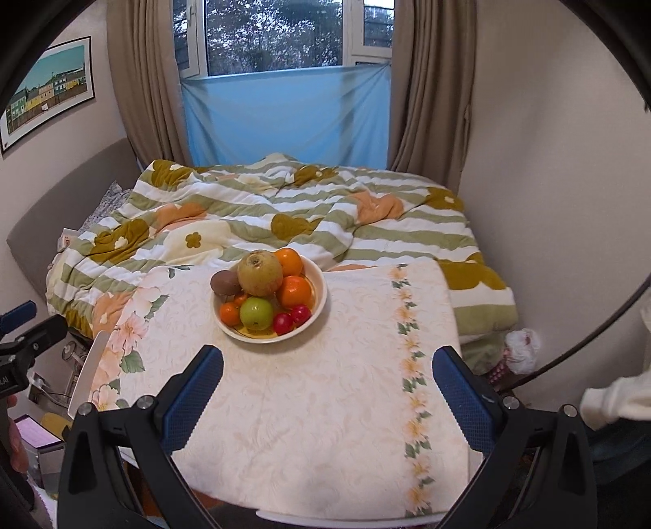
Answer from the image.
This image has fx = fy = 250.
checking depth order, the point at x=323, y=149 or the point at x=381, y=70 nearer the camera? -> point at x=381, y=70
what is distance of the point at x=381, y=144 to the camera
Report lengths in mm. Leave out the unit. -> 1404
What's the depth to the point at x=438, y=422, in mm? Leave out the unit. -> 282
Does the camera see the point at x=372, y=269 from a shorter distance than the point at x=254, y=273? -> No.
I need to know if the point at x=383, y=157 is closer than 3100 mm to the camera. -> Yes.
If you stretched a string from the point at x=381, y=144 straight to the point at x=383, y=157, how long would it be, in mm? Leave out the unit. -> 94
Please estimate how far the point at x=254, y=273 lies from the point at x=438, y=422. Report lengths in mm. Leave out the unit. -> 340
